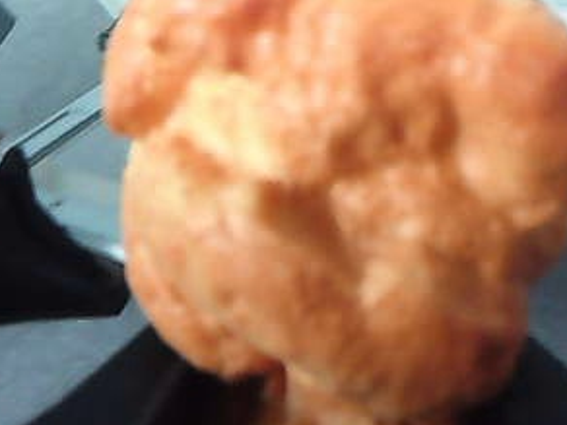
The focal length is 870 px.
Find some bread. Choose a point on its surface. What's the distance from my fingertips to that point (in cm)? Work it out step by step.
Where the fingertips would meet: at (333, 298), depth ≈ 12.3 cm
Bread: at (373, 140), depth ≈ 7.7 cm
Forward = object depth − fingertip depth = 7.7 − 12.3 = -4.6 cm
Right of the fingertips ≈ 0.3 cm
Down from the fingertips ≈ -2.5 cm
Distance = √(forward² + right² + down²) = √((-4.6)² + 0.3² + (-2.5)²) = 5.2 cm
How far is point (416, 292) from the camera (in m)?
0.076
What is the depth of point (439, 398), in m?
0.078
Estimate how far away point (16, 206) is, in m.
0.364
